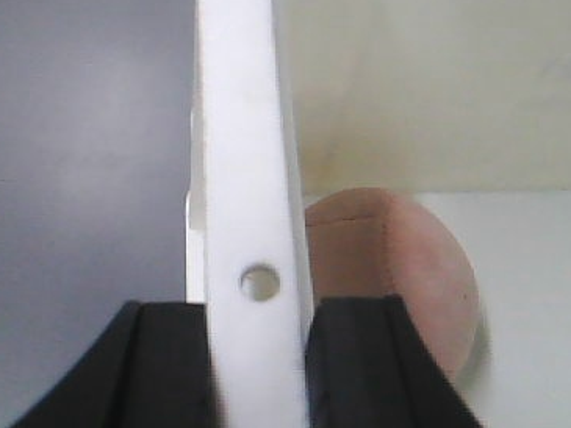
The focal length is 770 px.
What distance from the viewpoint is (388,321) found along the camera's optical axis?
105 millimetres

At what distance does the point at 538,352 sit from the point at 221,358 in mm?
602

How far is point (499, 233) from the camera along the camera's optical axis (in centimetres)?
80.5

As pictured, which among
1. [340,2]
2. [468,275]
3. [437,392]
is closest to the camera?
[437,392]

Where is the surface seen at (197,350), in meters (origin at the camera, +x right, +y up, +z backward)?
(-0.011, -0.017, -0.100)

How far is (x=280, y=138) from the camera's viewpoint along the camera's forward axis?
0.125 meters

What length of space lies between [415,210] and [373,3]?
179mm

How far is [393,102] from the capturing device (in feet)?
1.596

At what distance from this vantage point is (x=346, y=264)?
1.301 ft

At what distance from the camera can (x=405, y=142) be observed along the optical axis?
61.9cm

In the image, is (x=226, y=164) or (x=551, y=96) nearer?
(x=226, y=164)

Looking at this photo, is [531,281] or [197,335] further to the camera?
[531,281]

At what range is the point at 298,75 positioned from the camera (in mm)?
408

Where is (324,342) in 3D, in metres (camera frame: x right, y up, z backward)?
(0.005, -0.016, -0.100)

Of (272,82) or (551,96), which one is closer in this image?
(272,82)

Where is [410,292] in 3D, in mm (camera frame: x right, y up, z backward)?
(64, -40, -402)

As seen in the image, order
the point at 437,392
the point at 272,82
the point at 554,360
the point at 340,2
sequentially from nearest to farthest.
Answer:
the point at 437,392 → the point at 272,82 → the point at 340,2 → the point at 554,360

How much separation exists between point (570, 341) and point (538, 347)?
3.4 cm

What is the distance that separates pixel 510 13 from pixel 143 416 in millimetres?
280

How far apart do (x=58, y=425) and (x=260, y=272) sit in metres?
0.038

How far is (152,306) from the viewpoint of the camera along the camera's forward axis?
0.355 ft

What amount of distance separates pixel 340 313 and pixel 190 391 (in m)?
0.024

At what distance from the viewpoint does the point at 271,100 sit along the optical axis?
5.06 inches
